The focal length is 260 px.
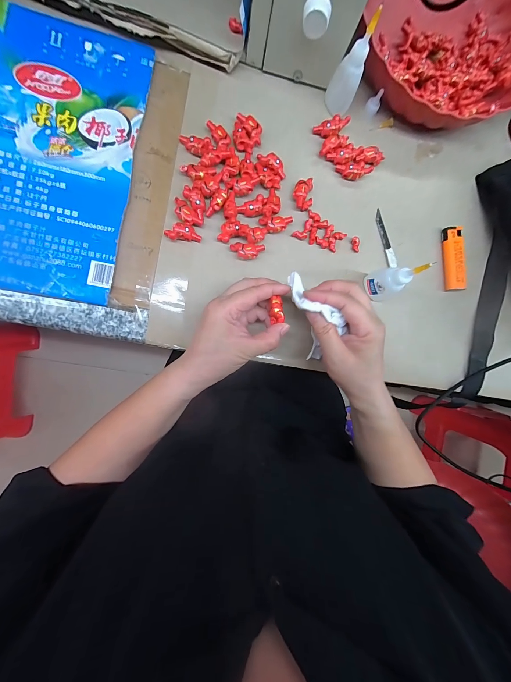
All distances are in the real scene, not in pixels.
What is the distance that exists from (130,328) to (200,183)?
0.177 meters

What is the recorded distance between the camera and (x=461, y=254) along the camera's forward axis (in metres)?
0.326

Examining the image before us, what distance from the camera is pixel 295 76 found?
0.309m

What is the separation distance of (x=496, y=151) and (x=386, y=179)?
0.547 feet

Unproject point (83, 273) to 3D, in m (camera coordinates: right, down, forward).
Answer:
(-0.182, -0.071, 0.271)

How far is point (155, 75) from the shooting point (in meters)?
0.290

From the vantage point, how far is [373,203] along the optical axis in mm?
327

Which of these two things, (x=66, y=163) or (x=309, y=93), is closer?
(x=66, y=163)

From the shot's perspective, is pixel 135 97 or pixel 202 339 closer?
pixel 202 339

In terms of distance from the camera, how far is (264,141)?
312mm

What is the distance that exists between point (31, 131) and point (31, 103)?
29 millimetres

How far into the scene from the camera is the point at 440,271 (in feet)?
1.098

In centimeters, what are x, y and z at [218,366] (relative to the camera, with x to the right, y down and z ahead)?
(-3.7, 2.5, 25.2)

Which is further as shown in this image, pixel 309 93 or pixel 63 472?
pixel 309 93

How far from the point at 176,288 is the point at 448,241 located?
13.63 inches

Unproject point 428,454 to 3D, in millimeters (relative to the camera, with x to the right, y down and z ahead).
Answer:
(688, 449, 1021)

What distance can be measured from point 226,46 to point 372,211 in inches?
9.64

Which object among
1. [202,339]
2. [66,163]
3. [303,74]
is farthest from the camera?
[303,74]

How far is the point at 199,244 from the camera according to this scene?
0.293m

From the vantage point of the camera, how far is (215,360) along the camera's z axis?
0.249 meters

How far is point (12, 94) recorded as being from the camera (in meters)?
0.265

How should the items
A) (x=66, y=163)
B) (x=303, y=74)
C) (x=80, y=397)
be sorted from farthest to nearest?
(x=80, y=397)
(x=303, y=74)
(x=66, y=163)
